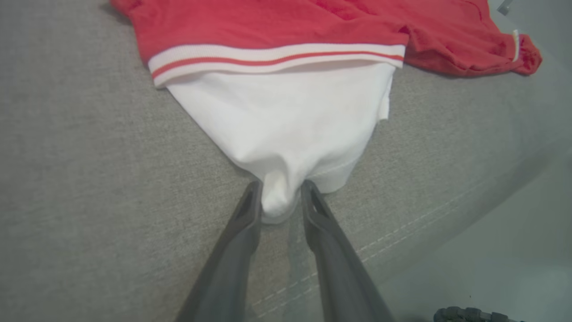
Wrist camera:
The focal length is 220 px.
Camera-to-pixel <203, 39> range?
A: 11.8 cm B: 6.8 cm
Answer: A
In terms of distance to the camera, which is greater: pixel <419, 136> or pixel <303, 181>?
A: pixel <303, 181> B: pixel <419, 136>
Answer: B
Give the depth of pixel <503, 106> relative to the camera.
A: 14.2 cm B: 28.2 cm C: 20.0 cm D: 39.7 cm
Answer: C
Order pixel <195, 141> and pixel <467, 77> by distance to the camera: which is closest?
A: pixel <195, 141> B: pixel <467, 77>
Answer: A
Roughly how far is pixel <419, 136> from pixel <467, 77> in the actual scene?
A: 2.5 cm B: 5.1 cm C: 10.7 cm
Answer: C
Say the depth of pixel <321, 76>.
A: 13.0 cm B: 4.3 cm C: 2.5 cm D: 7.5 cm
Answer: A
